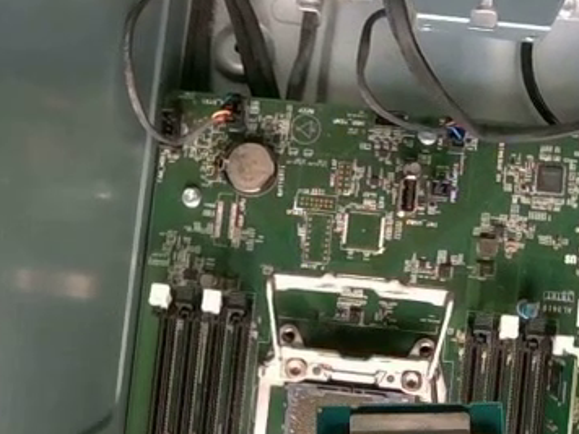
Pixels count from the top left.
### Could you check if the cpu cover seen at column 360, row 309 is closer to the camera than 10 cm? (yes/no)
No

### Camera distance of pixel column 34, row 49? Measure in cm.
18.1 cm

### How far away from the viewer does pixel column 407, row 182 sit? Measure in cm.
25.2 cm

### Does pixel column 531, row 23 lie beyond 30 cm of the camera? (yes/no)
No

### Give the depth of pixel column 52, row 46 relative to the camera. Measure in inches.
7.5 in

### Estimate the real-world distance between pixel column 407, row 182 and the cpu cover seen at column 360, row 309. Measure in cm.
5.5 cm

